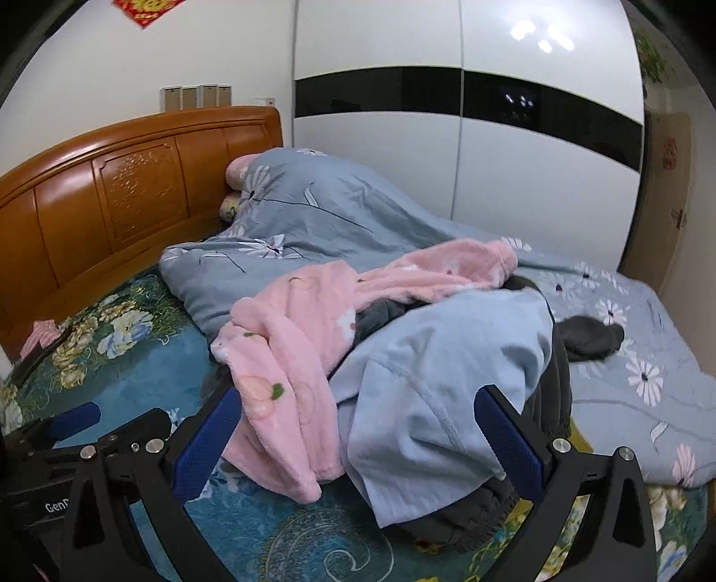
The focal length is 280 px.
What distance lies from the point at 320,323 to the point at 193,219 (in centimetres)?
88.9

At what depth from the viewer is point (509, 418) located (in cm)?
8.2

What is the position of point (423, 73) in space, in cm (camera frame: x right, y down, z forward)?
(26.8, -94.0, 80.2)

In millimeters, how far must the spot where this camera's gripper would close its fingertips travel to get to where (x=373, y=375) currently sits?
105

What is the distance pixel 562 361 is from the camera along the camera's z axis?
0.794 feet

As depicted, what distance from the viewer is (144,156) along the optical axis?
2.023 feet

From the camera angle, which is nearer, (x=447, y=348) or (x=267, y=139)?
(x=447, y=348)

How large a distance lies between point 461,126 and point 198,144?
1005 millimetres

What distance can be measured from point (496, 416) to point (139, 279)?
38.30 inches

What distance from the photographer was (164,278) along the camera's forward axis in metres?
0.61

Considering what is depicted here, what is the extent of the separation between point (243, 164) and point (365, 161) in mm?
550

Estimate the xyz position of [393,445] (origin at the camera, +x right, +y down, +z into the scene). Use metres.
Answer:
(0.026, 0.101, 0.178)

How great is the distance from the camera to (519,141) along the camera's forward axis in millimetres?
770

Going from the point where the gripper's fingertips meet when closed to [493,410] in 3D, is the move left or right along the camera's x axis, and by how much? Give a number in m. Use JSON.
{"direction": "right", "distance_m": 0.052}

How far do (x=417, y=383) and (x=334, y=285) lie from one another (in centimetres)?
17.1

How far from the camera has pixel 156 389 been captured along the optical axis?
0.42 m

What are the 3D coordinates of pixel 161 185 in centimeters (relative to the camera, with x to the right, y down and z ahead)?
(-67.6, -41.1, 70.7)

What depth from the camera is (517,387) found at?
0.16 meters

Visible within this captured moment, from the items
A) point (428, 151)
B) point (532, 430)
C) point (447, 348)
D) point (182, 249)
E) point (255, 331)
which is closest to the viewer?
point (532, 430)

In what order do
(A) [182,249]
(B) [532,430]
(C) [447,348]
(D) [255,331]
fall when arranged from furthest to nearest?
(A) [182,249] → (D) [255,331] → (C) [447,348] → (B) [532,430]

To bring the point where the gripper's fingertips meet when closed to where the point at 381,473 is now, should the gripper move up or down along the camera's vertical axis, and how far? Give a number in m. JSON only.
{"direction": "down", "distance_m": 0.098}

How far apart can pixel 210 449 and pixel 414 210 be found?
0.76 metres

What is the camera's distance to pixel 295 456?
0.19m

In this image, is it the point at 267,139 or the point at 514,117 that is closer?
the point at 514,117

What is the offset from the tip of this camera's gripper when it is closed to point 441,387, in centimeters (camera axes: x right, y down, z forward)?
(5.7, 2.1, 4.9)

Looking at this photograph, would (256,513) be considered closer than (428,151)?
Yes

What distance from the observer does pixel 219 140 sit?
83.4 cm
